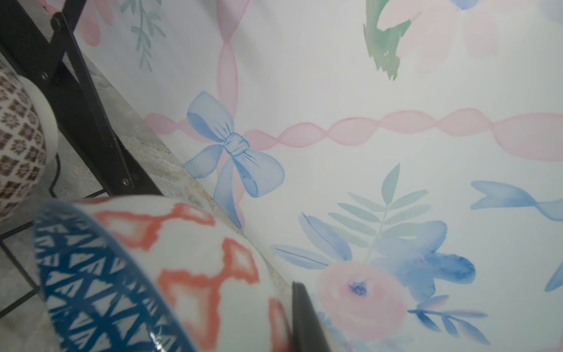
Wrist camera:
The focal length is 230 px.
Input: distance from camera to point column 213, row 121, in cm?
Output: Approx. 28 centimeters.
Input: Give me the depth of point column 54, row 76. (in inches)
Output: Approx. 7 inches.
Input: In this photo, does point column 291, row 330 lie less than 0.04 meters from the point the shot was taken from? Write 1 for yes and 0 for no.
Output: 0
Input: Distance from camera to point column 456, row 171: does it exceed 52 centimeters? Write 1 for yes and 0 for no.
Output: 0
